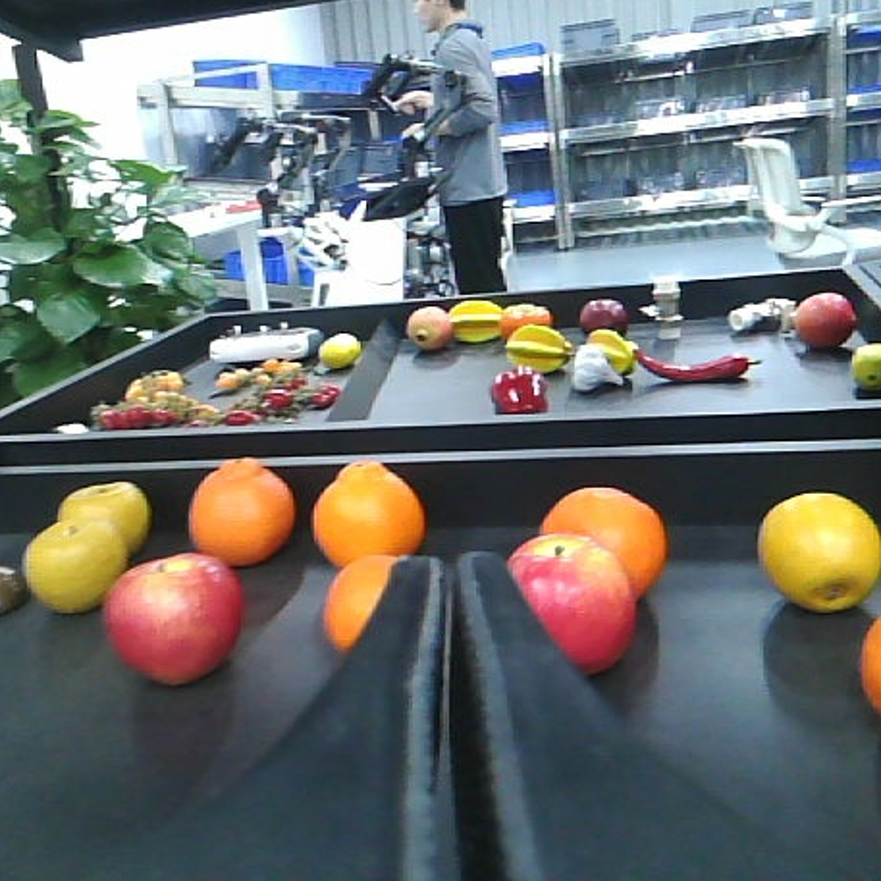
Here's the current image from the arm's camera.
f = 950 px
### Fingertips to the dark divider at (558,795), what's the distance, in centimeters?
5.3 centimeters

